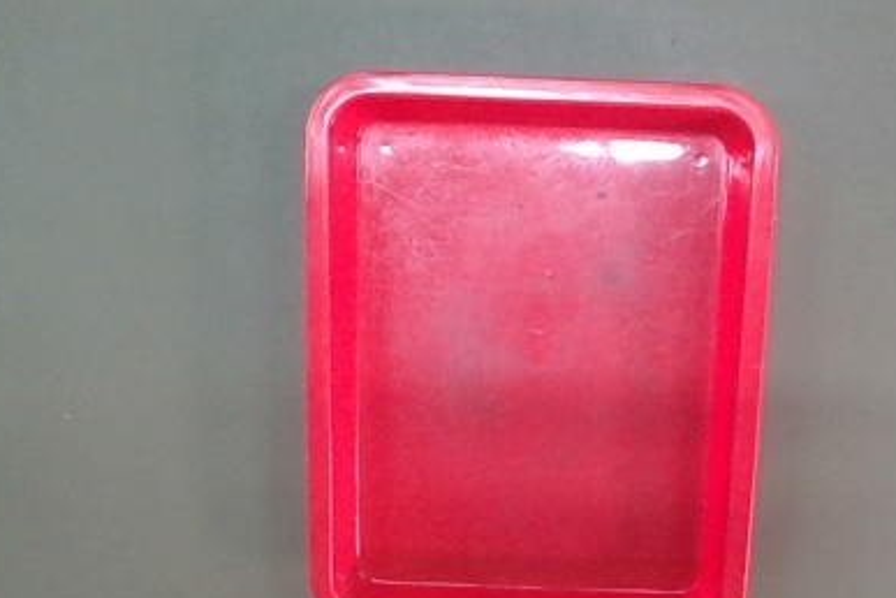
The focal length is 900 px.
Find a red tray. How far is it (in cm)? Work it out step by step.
Pixel: (542, 251)
Edges: (309, 353), (763, 366)
Size in the image = sqrt((763 - 309)**2 + (366 - 353)**2) = 454 px
Physical size ~ 26.4 cm
Distance = focal length * physical size / size in the image = 900 * 26.4 / 454 = 52.3 cm
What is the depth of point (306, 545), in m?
0.568
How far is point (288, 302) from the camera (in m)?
0.543
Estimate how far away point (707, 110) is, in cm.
50.3
